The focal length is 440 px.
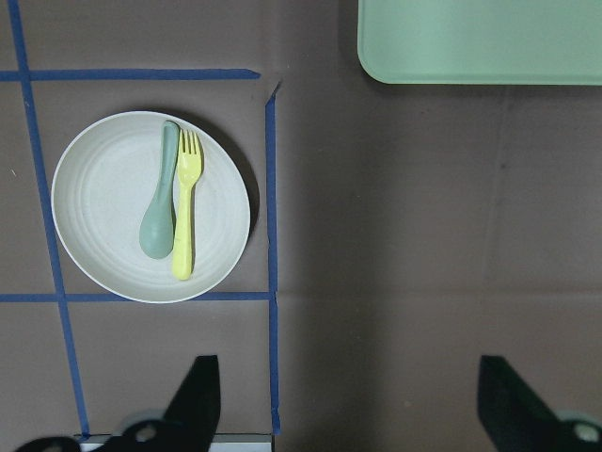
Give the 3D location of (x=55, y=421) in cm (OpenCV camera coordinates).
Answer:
(-32.3, 25.0, 55.7)

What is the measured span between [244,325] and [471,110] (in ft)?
1.134

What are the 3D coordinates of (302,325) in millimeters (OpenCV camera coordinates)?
(-8, 118, 520)

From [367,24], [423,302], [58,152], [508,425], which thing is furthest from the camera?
[423,302]

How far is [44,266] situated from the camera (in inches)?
19.58

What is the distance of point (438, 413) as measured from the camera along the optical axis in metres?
0.555

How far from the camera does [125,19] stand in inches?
16.55

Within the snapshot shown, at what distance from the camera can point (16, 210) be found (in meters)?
0.478

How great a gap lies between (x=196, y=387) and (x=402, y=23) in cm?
40.6

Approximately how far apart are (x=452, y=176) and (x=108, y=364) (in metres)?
0.459

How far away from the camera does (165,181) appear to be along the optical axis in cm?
45.7

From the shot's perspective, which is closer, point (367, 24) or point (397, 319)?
point (367, 24)

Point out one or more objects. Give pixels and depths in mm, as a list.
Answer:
- spoon [158,226]: 468 mm

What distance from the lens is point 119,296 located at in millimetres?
510

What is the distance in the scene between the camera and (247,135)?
456 millimetres

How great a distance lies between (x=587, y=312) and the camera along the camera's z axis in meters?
0.518

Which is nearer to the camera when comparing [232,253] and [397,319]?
[232,253]

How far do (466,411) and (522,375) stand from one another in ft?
0.272
